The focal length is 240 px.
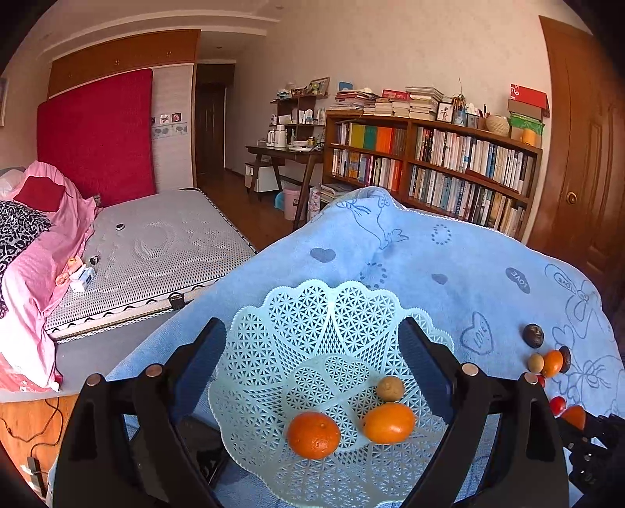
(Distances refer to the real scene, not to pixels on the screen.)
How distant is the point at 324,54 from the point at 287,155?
4.187 feet

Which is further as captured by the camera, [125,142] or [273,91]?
[273,91]

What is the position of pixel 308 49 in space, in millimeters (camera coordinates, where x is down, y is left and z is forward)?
(-2402, 18, 2035)

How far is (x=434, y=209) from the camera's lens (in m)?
1.298

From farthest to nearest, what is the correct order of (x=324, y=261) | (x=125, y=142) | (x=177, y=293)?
(x=125, y=142) → (x=177, y=293) → (x=324, y=261)

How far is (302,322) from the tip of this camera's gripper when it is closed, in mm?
115

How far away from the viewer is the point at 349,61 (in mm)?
1668

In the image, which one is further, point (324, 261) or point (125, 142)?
point (125, 142)

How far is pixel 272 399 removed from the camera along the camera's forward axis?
7.12 inches

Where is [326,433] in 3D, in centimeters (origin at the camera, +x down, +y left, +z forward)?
(12.6, -1.2, 13.7)

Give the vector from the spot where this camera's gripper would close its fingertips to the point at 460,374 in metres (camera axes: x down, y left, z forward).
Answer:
(0.008, -0.054, -0.064)

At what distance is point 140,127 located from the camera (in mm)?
2116

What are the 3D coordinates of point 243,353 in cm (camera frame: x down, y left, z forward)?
(8.2, 5.6, 18.7)

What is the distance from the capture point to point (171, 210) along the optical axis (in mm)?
1572

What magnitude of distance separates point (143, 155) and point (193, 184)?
973 mm

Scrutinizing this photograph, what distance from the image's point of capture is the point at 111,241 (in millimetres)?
1112

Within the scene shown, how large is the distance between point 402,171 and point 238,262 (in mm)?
1147

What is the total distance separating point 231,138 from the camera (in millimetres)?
4491

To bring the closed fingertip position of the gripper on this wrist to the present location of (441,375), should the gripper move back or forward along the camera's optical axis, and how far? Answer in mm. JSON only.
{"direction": "back", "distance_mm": 61}

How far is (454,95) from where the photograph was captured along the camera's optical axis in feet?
3.396

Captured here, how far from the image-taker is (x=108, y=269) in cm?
87.1

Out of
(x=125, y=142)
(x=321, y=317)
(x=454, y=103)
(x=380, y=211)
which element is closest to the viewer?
(x=321, y=317)

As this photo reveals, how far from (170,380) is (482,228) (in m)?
0.644

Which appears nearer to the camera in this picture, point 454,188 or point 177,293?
point 177,293

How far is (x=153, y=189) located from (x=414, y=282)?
10.759 ft

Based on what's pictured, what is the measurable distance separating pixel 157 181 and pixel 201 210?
193.0 cm

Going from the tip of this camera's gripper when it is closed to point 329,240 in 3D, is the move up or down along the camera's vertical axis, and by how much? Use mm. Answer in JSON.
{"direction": "up", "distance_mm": 57}
